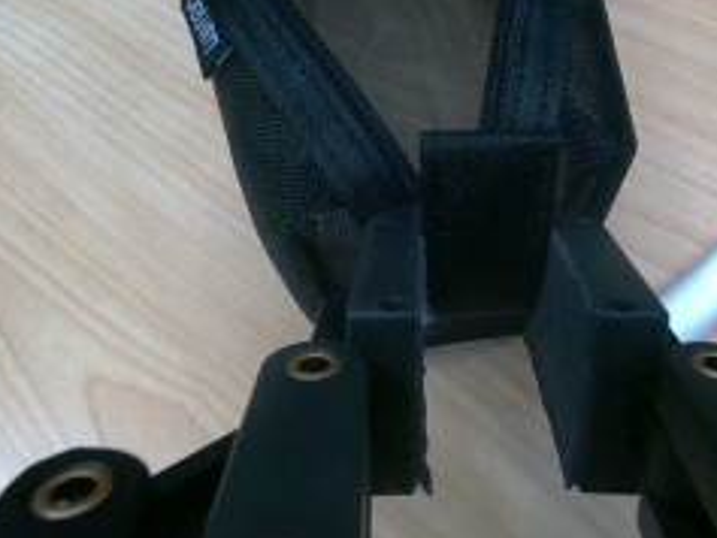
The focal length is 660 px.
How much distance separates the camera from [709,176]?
0.563ft

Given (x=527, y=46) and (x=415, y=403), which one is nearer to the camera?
(x=415, y=403)

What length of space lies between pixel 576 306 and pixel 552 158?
2.0 cm

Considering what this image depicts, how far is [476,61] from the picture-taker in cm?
20.1

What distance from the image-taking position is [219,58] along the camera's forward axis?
115 mm

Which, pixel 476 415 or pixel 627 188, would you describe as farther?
pixel 627 188

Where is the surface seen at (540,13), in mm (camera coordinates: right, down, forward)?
(30, -42, 103)

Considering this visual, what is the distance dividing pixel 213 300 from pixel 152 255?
0.077ft

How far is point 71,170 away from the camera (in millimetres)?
200

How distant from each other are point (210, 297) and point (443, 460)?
0.071 m

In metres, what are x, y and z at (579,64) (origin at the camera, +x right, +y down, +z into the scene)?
(0.038, -0.035, 0.107)

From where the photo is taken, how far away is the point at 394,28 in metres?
0.211

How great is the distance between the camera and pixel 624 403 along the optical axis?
0.247 ft

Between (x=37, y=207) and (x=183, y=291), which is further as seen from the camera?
(x=37, y=207)

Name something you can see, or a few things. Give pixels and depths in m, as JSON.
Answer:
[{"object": "pencil case", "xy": [409, 40], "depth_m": 0.208}]

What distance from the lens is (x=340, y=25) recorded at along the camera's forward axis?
214 mm

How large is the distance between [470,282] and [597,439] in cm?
2.7

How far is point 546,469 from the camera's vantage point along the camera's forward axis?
0.453 ft
